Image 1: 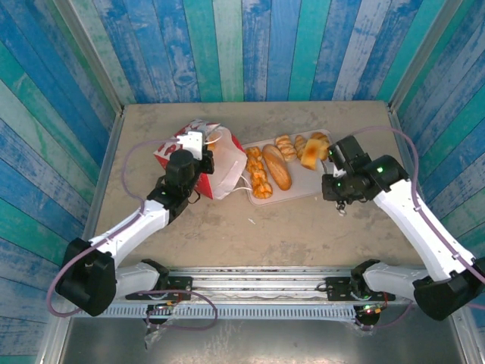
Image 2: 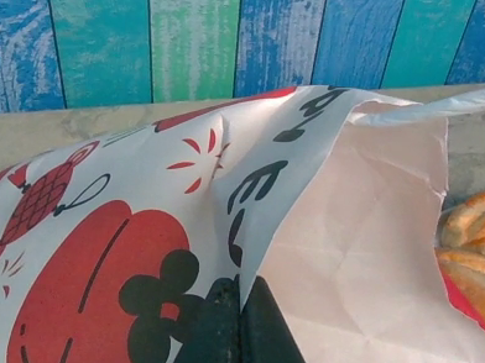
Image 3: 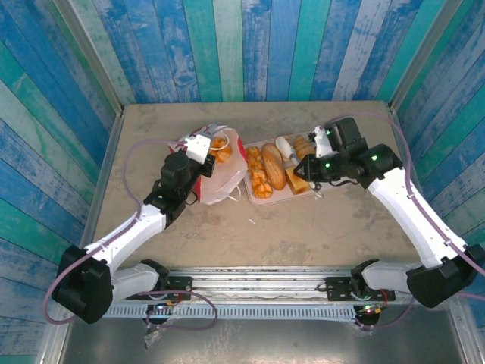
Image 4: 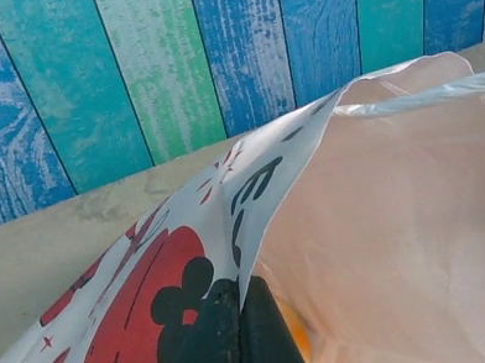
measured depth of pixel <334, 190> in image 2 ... 14.0 cm
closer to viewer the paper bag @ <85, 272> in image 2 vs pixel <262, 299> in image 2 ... pixel <262, 299> in image 2
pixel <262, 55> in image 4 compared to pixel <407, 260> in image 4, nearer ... pixel <407, 260> in image 4
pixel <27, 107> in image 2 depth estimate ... 51.5 cm
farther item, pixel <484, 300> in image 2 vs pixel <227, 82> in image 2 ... pixel <227, 82> in image 2
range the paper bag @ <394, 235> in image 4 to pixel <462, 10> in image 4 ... 56.4 cm
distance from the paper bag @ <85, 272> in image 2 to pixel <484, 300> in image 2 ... 27.5 cm
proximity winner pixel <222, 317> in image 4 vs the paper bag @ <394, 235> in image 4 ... pixel <222, 317> in image 4
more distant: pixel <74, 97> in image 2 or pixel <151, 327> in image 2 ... pixel <74, 97> in image 2
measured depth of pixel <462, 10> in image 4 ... 61.1 cm
